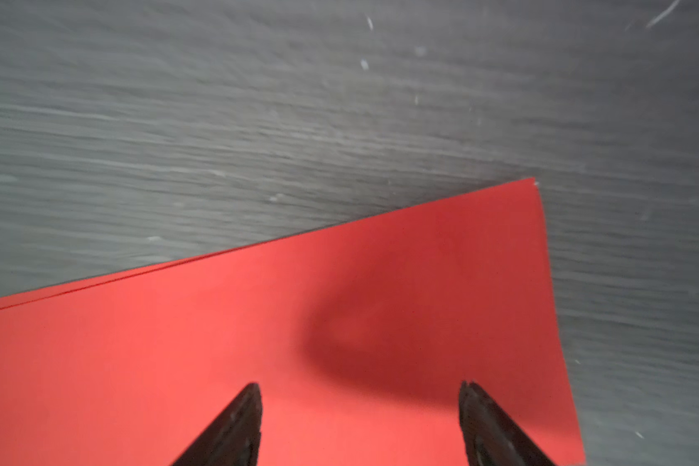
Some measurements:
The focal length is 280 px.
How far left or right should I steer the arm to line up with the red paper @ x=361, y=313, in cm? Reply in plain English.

0.4 cm left, approximately.

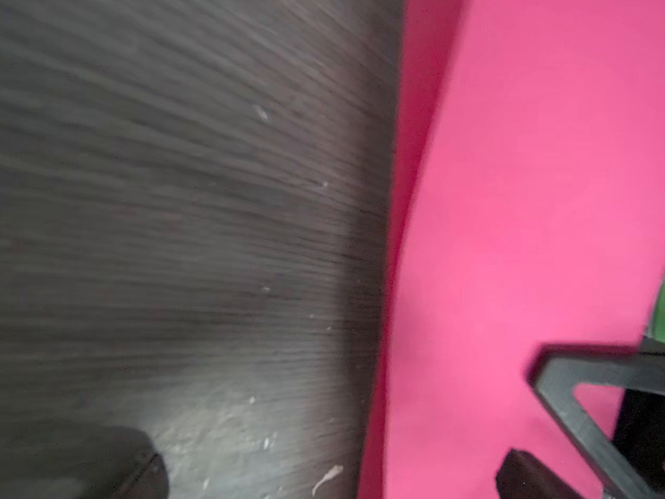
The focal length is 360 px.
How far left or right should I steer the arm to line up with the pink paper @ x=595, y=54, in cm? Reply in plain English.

8.1 cm right, approximately.

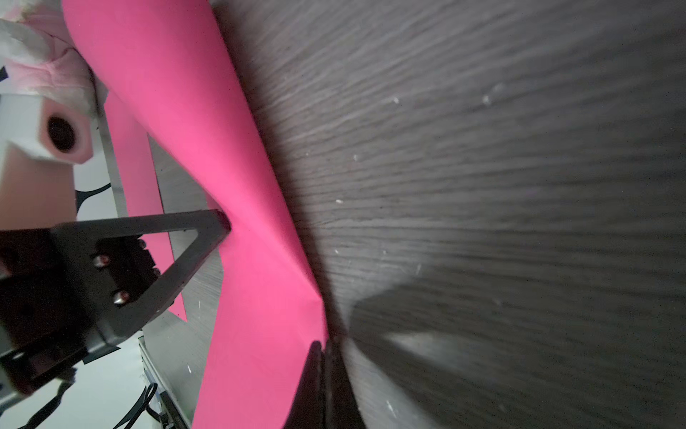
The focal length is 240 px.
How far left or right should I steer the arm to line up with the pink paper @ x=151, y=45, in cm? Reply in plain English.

7.5 cm left, approximately.

